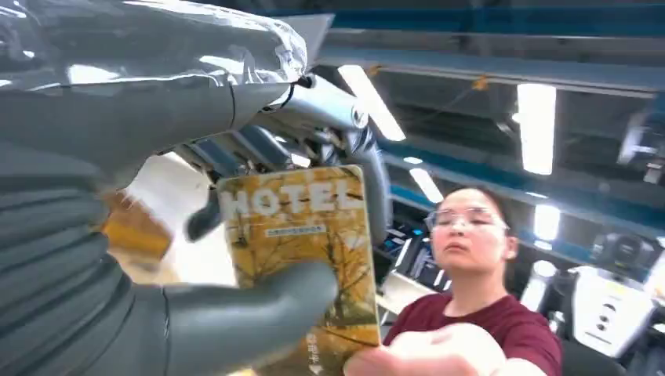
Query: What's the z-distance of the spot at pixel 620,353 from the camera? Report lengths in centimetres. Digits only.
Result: 139
